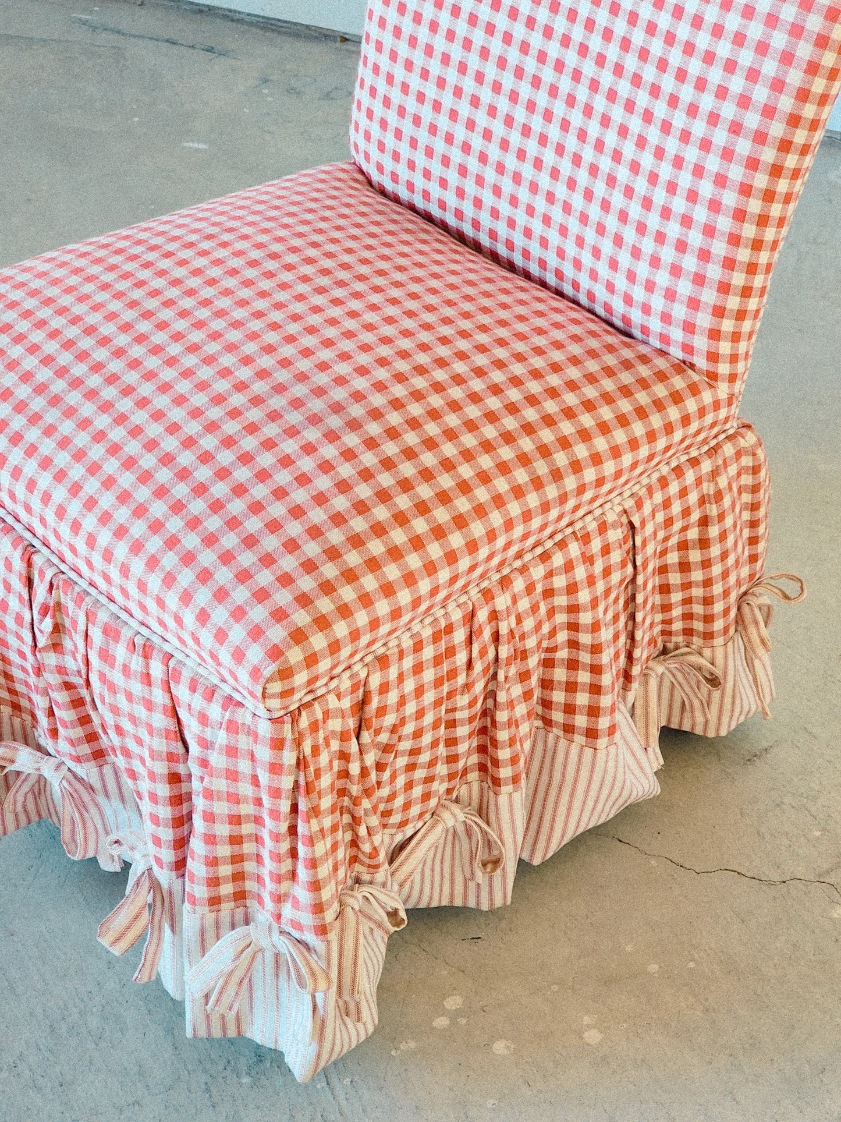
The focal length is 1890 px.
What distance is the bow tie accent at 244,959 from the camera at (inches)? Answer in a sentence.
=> Measured from the camera, the bow tie accent at 244,959 is 60.1 in away.
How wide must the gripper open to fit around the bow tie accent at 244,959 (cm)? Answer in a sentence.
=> To grasp the bow tie accent at 244,959, the gripper must open about 10.4 cm.
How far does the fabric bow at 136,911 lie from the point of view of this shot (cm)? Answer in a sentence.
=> Relative to the camera, the fabric bow at 136,911 sits at a depth of 156.8 cm.
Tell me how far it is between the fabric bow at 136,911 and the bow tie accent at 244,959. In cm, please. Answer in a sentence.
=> The estimated distance from the bow tie accent at 244,959 to the fabric bow at 136,911 is 10.7 cm.
